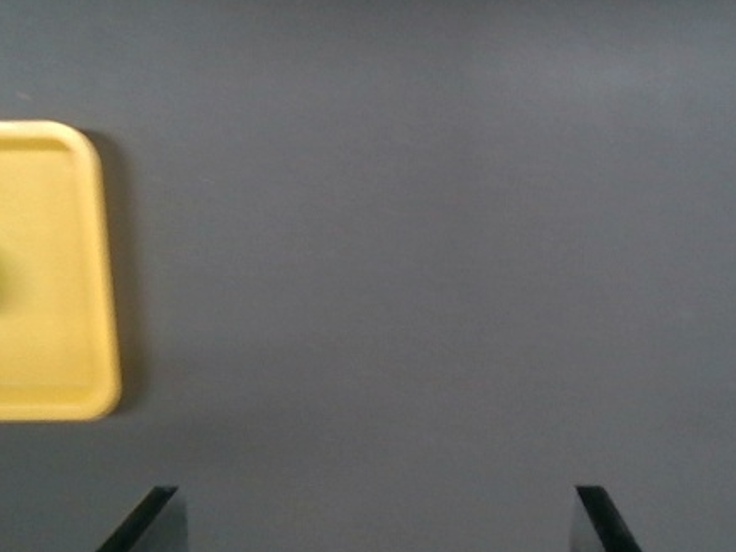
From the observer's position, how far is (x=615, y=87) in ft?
1.848

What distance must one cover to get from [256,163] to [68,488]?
14.59 inches

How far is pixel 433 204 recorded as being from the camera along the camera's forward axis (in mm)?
590

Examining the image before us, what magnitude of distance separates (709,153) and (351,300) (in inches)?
13.82

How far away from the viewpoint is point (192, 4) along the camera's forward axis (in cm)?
57.0

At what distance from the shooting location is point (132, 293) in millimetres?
619

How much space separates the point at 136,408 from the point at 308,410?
0.165 meters

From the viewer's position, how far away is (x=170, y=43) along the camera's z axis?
1.893ft

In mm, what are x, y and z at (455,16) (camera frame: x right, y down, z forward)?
(76, -224, 560)

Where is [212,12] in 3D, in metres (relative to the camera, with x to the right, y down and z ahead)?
(-0.133, -0.226, 0.571)

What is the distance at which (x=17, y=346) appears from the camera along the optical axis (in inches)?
24.81

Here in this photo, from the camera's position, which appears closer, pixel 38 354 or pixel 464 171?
pixel 464 171

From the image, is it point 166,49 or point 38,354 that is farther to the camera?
point 38,354

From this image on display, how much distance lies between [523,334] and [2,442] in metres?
0.512

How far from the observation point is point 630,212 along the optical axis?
582mm

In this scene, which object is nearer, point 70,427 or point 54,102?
point 54,102

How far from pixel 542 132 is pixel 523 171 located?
38 mm

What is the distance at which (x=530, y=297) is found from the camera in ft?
1.968

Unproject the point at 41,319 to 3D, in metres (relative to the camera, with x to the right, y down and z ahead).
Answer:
(-0.302, 0.040, 0.624)

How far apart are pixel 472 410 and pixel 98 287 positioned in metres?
0.359

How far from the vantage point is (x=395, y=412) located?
0.626 m
